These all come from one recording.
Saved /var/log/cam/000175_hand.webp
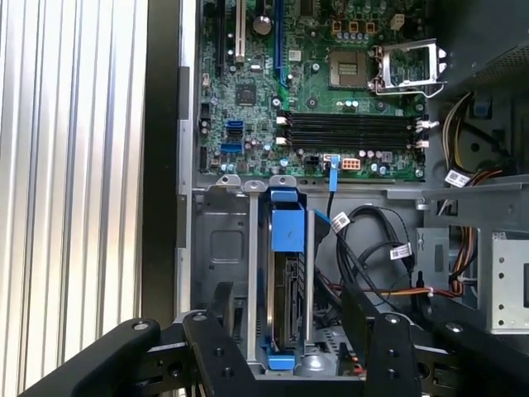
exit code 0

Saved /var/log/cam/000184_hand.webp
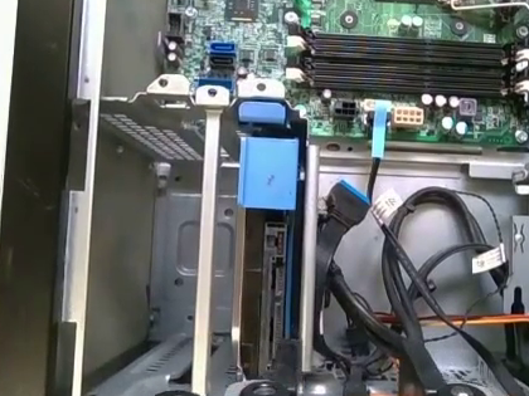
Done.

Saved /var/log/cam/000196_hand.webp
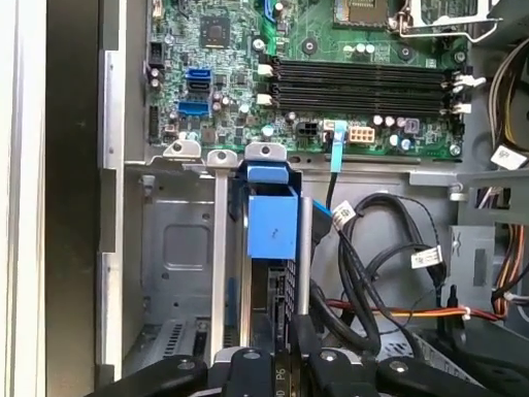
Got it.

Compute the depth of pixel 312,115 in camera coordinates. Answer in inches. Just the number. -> 12.3
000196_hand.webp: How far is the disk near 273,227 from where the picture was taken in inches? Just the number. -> 6.7
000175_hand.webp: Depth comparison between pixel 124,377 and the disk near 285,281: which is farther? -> disk near 285,281
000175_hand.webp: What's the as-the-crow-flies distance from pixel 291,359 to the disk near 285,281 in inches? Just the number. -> 1.9
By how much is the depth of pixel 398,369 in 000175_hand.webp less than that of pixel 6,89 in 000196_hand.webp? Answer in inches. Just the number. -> 9.1
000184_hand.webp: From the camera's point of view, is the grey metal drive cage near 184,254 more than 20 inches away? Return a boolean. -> false
